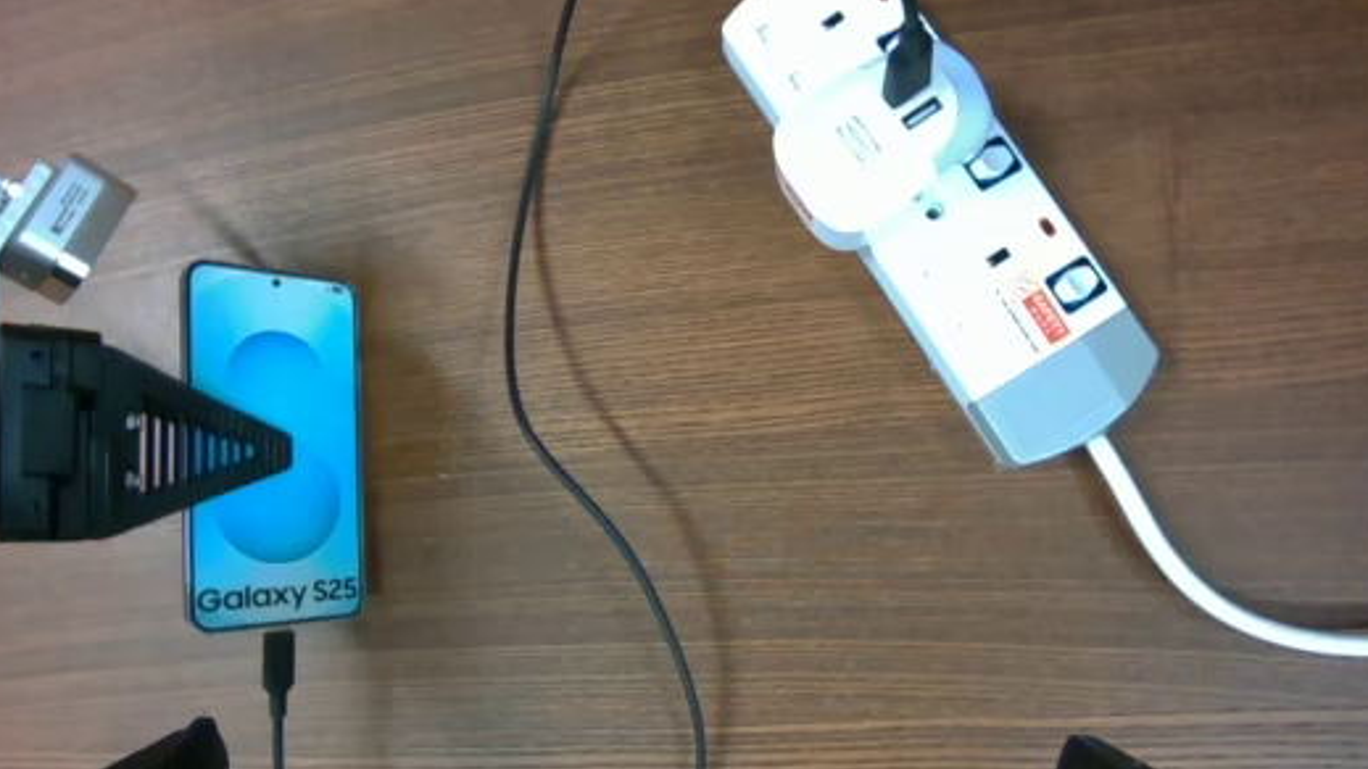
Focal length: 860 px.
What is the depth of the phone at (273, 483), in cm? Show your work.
True size ≈ 14.4 cm
Endpoints: (270, 271), (275, 622)
Size in the image = √((275 - 270)² + (622 - 271)²) = 351 px
Depth = focal length · true size / size in the image = 860 · 14.4 / 351 = 35.3 cm
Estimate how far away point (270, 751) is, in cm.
38.3
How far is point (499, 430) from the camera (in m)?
0.37
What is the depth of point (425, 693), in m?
0.37
